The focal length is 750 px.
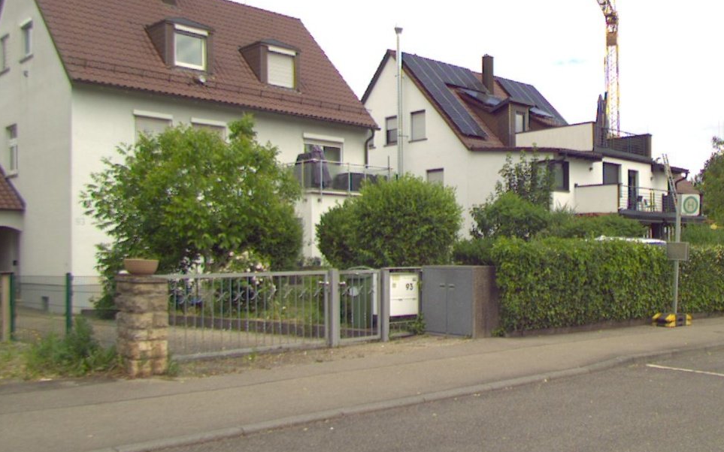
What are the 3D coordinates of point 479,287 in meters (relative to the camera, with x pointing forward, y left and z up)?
(11.61, -1.87, -0.93)

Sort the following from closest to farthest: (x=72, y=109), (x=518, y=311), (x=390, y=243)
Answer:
(x=518, y=311) → (x=390, y=243) → (x=72, y=109)

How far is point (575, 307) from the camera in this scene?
12.5 metres

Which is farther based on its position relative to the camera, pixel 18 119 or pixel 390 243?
pixel 18 119

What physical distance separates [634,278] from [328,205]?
13350mm

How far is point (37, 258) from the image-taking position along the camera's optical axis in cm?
2387

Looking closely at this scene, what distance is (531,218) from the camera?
24157mm

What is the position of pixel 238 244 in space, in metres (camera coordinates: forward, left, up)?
(18.51, 2.91, -0.43)

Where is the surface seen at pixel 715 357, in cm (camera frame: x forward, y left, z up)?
(1007, -504, -180)

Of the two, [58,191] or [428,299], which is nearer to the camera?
[428,299]

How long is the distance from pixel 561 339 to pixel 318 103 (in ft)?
57.9

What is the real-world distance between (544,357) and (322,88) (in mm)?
20193

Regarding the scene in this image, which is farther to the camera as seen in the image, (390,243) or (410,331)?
(390,243)

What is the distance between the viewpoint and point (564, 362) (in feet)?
30.3

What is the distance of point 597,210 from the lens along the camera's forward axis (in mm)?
27437

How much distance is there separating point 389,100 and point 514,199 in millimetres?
13692

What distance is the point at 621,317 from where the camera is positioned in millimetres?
13420

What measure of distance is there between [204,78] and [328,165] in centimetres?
467

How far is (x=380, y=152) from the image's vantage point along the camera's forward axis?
37.1m

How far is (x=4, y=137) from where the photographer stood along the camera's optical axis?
26494 millimetres

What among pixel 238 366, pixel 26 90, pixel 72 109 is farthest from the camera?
pixel 26 90

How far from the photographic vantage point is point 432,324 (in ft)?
40.1

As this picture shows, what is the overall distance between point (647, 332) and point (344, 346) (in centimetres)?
522
